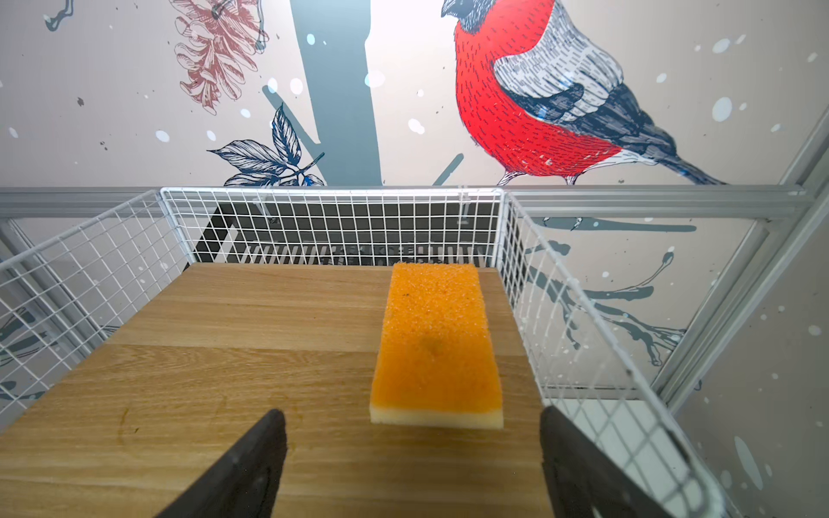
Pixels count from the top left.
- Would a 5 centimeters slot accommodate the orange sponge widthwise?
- nope
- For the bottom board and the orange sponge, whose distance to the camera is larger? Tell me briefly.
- the bottom board
